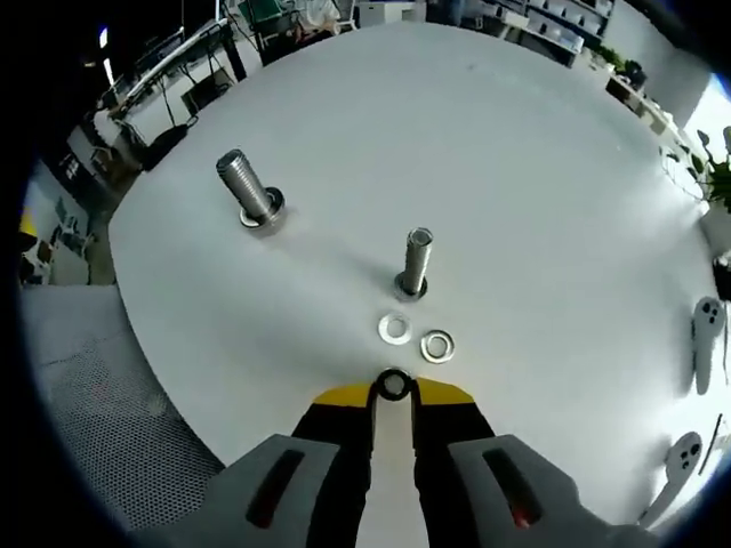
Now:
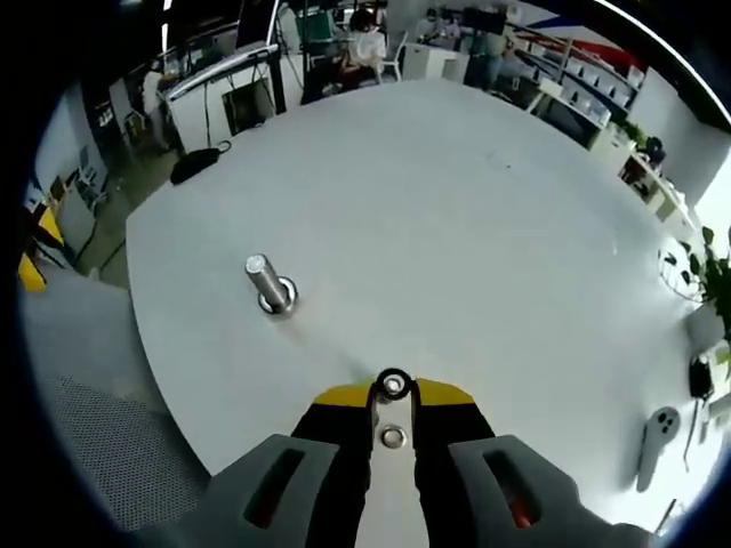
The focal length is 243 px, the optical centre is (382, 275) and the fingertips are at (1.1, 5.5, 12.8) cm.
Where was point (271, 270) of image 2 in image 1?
[251, 172]
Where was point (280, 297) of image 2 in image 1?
[263, 206]
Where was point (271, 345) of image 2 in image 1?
[258, 262]
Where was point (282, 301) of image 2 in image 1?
[266, 211]
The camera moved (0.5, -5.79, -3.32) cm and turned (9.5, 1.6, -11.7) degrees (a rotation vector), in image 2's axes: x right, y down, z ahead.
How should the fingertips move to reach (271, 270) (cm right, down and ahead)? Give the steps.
Match in image 1: (251, 172)
Lens distortion: too large to triangulate
Estimated depth ≈ 16.0 cm
Right of the camera ≈ -8.0 cm
Down from the camera ≈ -0.4 cm
Offset = (right, down, depth) - fingertips = (-8.0, -0.4, 16.0) - (1.1, 5.5, 12.8) = (-9.1, -5.9, 3.2) cm
Is that point where the fingertips would close? no
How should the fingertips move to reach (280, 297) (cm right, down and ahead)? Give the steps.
Match in image 1: (263, 206)
Lens distortion: too large to triangulate
Estimated depth ≈ 18.3 cm
Right of the camera ≈ -8.3 cm
Down from the camera ≈ 1.8 cm
Offset = (right, down, depth) - fingertips = (-8.3, 1.8, 18.3) - (1.1, 5.5, 12.8) = (-9.4, -3.7, 5.5) cm
Is that point where the fingertips would close? no
